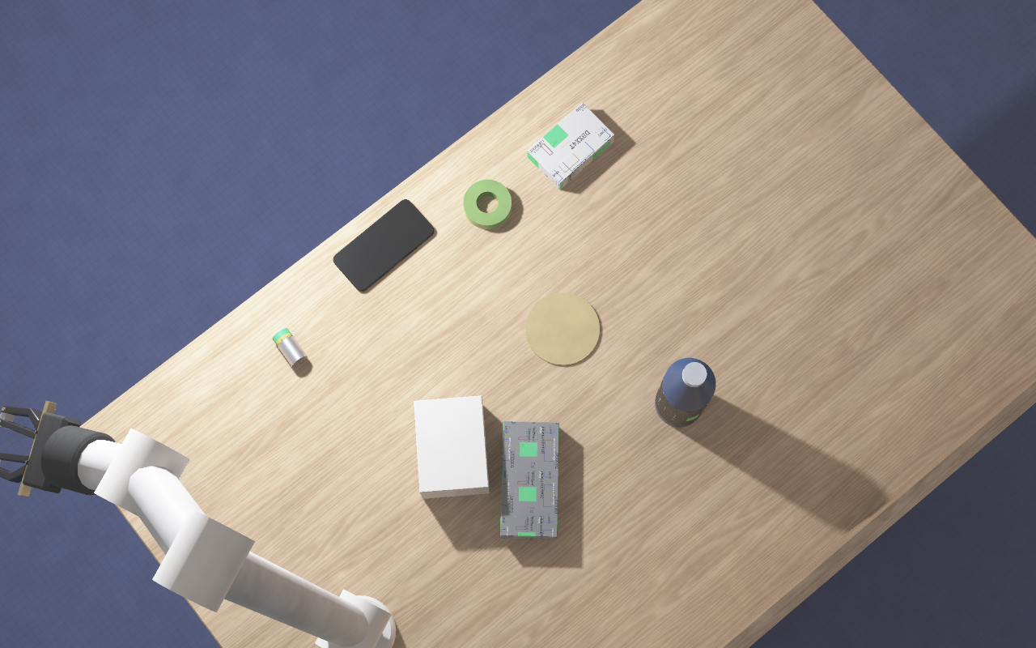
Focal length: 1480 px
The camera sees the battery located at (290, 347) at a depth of two hundred six centimetres.
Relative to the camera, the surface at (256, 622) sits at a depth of two hundred centimetres.
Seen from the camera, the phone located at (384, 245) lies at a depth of two hundred eleven centimetres.
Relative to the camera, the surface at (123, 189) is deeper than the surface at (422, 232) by eighty-eight centimetres.
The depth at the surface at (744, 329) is two hundred nine centimetres.
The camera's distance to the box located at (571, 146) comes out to two hundred thirteen centimetres.
